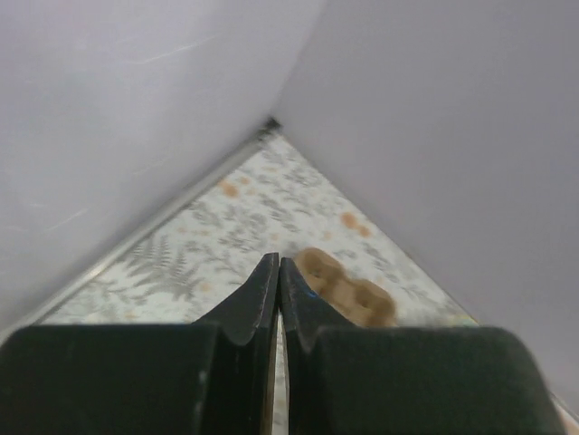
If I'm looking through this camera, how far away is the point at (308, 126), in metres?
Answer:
Close to 0.731 metres.
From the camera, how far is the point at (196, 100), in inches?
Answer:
Its depth is about 18.0 inches.
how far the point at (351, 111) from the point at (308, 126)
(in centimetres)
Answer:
Roughly 11.2 centimetres in a straight line.
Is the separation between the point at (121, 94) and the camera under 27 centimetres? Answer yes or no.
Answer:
No
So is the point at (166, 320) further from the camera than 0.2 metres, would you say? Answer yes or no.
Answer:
Yes
